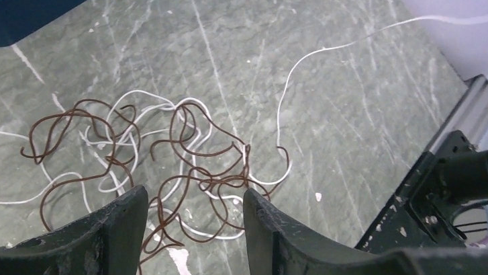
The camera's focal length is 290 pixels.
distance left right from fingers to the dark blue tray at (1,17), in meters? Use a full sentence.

Measured left/right from the fingertips, the dark blue tray at (1,17) sits 0.160 meters left.

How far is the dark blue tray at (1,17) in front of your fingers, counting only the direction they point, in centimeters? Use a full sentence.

The gripper's remaining advance to be level with the dark blue tray at (1,17) is 14.9 centimeters.

